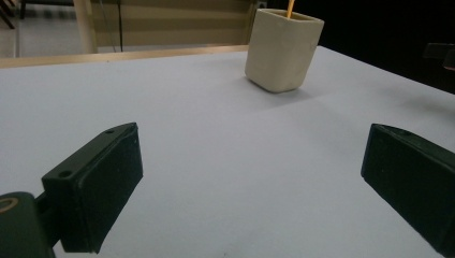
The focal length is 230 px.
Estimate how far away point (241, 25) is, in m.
1.882
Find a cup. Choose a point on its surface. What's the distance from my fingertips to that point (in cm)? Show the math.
Where the fingertips would meet: pixel (248, 133), depth ~ 11.2 cm
Cup: pixel (283, 49), depth ~ 32.1 cm
Ahead = object depth - fingertip depth = 32.1 - 11.2 = 20.9 cm
Right of the fingertips ~ 6.8 cm
Down from the fingertips ~ -11.1 cm
Total distance = sqrt(ahead**2 + right**2 + down**2) = sqrt(20.9**2 + 6.8**2 + (-11.1)**2) = 24.6 cm
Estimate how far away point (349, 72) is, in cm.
51.8
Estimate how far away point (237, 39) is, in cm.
194.1
